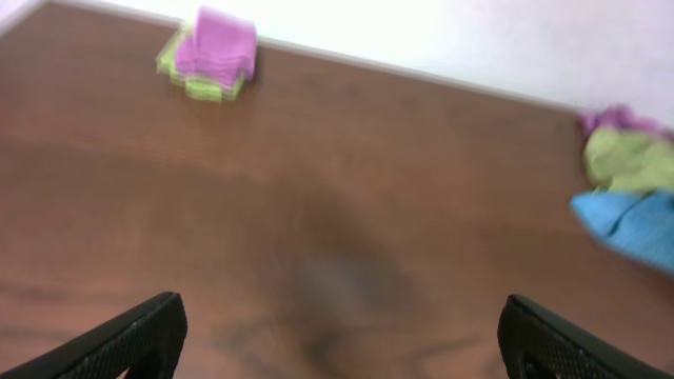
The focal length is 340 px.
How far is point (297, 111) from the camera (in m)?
0.59
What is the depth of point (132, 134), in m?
0.50
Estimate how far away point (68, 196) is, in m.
0.42
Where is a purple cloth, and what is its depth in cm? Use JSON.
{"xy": [216, 52], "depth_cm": 53.8}
